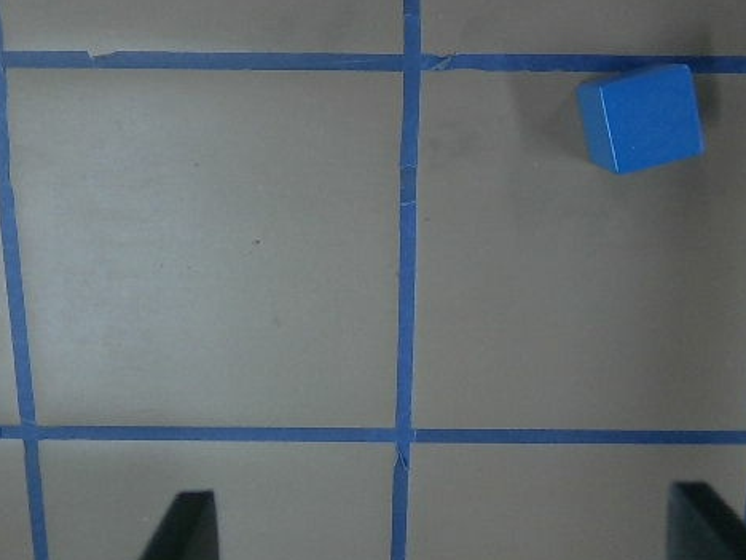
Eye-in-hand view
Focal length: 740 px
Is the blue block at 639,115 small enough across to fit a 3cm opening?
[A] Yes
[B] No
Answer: B
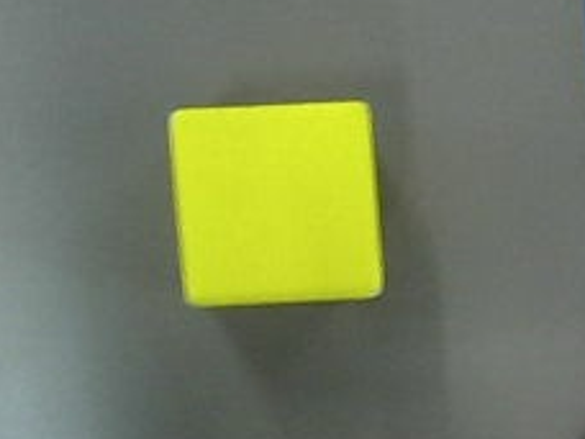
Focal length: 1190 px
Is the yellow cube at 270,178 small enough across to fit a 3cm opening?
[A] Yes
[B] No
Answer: B
